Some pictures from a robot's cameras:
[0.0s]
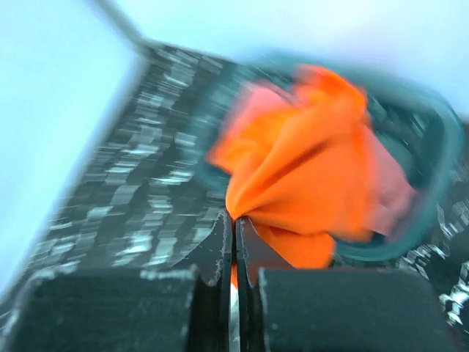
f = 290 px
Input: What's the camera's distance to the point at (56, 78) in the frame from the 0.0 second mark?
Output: 57.7 cm
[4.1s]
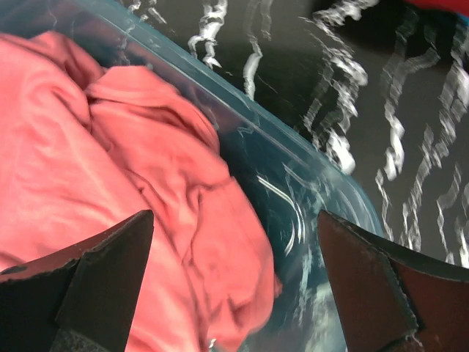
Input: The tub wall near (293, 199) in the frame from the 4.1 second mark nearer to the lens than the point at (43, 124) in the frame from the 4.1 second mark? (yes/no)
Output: No
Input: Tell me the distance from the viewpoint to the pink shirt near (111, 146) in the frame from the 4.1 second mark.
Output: 22.9 cm
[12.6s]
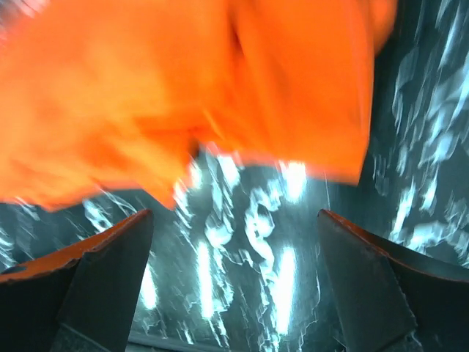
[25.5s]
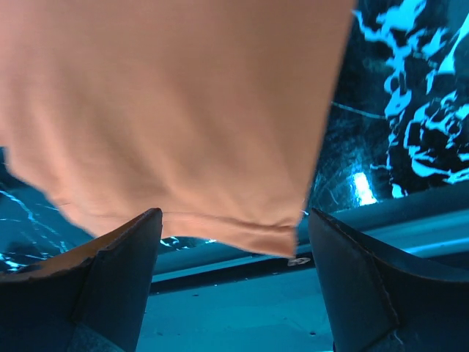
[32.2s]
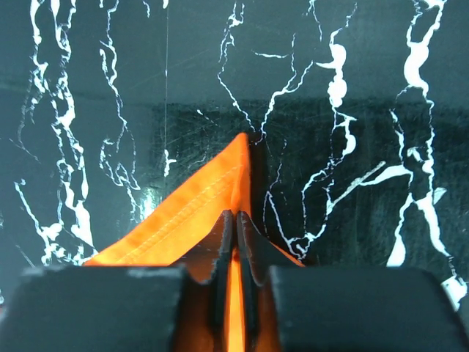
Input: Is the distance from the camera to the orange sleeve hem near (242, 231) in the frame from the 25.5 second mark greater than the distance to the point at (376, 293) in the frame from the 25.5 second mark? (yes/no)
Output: Yes
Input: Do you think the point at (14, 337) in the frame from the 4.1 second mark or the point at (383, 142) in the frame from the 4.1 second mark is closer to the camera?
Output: The point at (14, 337) in the frame from the 4.1 second mark
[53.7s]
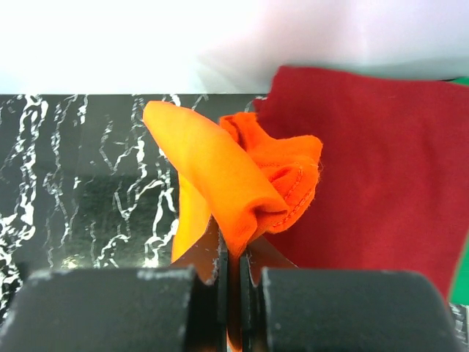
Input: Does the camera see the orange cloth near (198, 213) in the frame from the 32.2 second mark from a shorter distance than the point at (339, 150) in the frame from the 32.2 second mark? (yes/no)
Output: No
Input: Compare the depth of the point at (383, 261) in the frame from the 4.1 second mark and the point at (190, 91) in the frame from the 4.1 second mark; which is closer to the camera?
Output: The point at (383, 261) in the frame from the 4.1 second mark
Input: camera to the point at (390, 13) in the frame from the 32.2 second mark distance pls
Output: 12.6 cm
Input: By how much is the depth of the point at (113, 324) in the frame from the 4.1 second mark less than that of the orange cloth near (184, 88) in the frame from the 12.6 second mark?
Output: 10.3 cm
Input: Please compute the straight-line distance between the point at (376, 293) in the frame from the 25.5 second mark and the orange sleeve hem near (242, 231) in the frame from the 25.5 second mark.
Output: 10.7 cm
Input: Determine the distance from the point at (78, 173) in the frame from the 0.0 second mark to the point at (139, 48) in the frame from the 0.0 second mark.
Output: 31.5 cm
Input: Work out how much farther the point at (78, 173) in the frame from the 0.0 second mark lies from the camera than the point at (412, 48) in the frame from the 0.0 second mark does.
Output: 26.4 cm
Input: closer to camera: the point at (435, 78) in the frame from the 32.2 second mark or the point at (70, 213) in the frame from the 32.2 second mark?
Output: The point at (435, 78) in the frame from the 32.2 second mark
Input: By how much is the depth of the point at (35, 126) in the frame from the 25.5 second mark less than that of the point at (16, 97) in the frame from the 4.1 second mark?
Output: 6.1 cm
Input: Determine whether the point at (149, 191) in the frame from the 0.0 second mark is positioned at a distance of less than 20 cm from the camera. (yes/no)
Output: No
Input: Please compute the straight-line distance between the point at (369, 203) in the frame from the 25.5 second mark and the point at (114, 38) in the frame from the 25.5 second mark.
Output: 14.8 cm
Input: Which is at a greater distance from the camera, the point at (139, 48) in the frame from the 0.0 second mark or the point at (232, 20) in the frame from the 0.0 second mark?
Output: The point at (139, 48) in the frame from the 0.0 second mark
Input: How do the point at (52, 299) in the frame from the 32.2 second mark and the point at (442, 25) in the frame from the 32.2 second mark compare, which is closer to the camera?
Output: The point at (52, 299) in the frame from the 32.2 second mark
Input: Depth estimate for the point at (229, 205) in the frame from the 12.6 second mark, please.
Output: 25.6 cm
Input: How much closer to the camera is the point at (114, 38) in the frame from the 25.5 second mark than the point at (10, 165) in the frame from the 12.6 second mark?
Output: 13.8 cm
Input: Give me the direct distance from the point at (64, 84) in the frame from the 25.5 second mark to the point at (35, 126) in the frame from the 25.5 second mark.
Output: 3.6 cm
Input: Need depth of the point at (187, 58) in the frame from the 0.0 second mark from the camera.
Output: 60.7 cm
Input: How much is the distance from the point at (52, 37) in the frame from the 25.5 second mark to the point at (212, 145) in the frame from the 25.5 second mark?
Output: 8.4 cm
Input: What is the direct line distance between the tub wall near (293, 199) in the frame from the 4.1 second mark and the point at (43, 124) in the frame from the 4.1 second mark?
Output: 21.8 cm
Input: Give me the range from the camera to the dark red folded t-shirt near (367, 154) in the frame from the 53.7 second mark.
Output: 27.3 cm
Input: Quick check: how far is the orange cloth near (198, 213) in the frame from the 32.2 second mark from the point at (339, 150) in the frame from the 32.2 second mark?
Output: 8.4 cm
